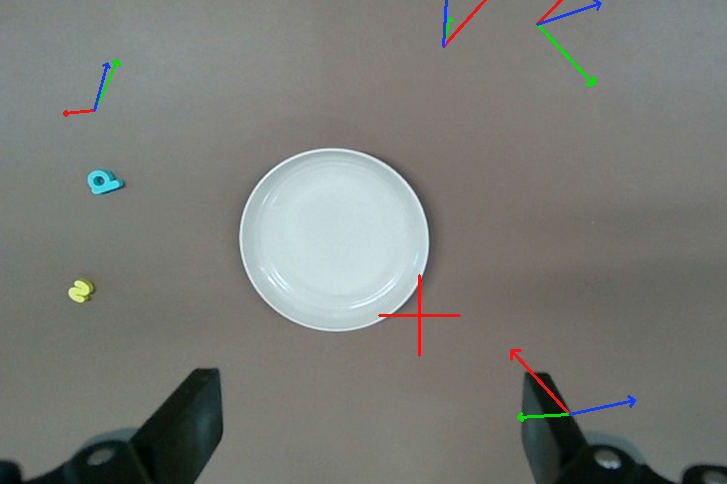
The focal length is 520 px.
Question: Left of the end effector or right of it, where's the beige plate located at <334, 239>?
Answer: Left.

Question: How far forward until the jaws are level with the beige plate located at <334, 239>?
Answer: Around 15.5 in.

